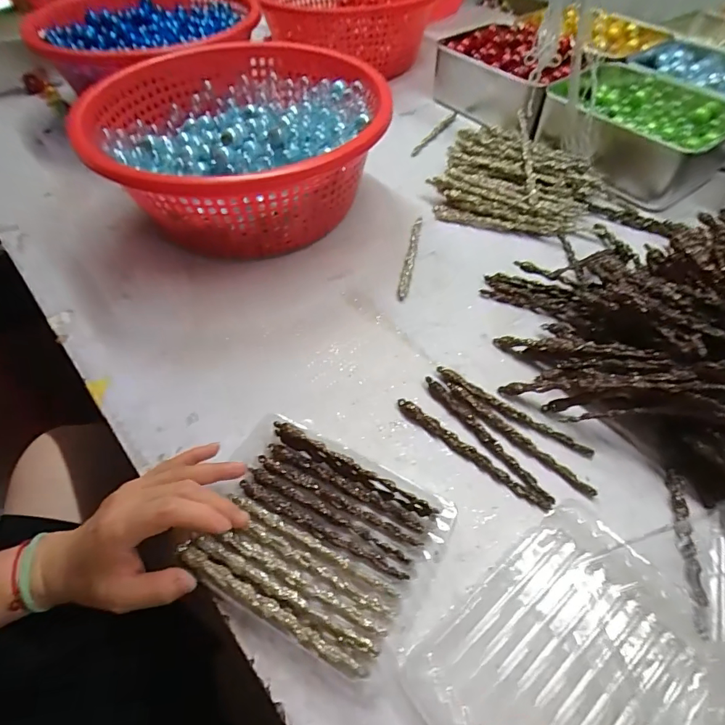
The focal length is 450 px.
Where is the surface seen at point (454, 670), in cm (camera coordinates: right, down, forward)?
(6.2, 20.6, 30.3)

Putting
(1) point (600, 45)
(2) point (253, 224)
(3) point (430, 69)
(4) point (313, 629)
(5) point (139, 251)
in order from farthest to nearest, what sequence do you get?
(3) point (430, 69) > (1) point (600, 45) > (5) point (139, 251) > (2) point (253, 224) > (4) point (313, 629)

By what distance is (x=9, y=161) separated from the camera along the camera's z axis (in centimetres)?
70.6

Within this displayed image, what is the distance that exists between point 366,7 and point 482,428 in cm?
79.3

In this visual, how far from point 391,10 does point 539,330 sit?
65.3cm

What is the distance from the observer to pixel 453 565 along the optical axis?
1.127ft

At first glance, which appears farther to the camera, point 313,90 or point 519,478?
point 313,90

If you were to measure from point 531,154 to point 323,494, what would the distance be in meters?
0.503

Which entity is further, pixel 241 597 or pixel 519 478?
pixel 519 478

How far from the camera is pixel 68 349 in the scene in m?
0.477

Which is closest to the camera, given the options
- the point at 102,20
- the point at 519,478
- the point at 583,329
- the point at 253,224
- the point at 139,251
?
the point at 519,478

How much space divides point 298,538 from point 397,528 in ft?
0.253

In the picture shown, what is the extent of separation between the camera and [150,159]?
538 millimetres

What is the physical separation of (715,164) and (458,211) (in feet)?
1.252

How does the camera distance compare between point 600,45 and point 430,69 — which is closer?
point 600,45

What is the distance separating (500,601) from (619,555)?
91 mm

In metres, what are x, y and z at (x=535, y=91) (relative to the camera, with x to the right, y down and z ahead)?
(0.248, -0.389, 0.650)

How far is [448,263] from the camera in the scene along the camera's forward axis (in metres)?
0.563

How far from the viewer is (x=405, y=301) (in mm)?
519

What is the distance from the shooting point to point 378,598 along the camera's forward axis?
0.325m

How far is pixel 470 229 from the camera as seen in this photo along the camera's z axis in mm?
596

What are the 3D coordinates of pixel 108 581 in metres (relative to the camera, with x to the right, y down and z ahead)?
(-0.174, 0.151, 0.312)

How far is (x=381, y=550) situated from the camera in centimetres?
34.6
